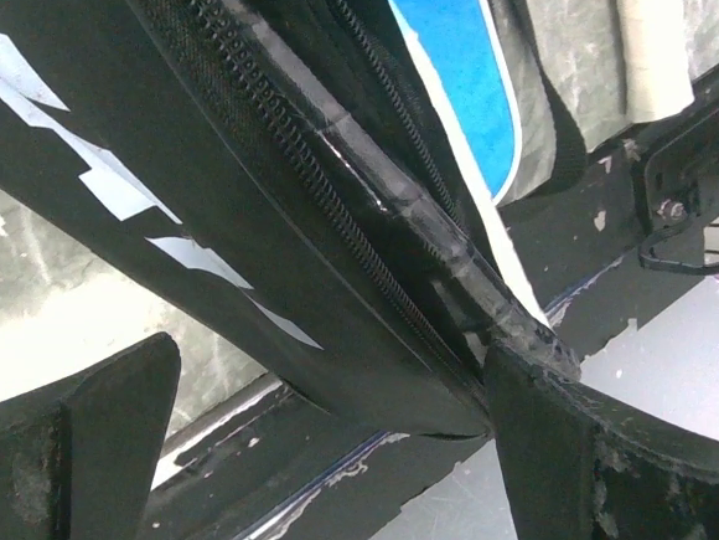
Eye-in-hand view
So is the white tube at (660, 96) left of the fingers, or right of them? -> Right.
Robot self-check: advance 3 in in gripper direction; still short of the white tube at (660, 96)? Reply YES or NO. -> YES.
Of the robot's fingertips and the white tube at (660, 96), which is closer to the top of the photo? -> The white tube at (660, 96).
